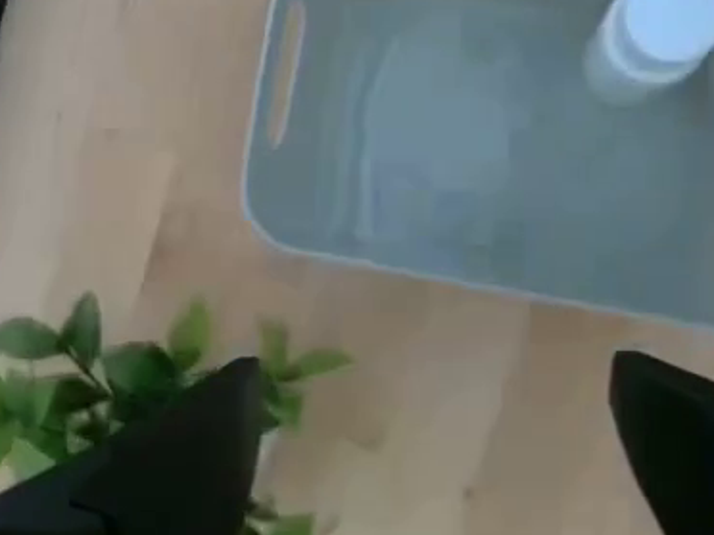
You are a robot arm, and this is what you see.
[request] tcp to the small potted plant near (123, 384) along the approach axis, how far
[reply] 3 in more.
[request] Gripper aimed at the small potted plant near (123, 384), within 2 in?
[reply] nope
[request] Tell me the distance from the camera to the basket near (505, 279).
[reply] About 12 in from the camera.
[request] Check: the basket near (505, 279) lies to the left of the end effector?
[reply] nope
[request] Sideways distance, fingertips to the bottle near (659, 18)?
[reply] Probably 4 in right.
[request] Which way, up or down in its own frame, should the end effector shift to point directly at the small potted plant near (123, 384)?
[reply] You'd move down.
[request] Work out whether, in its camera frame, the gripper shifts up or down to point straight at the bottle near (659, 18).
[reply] In the picture, up.
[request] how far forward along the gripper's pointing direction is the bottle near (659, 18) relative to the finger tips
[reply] Approx. 5 in.
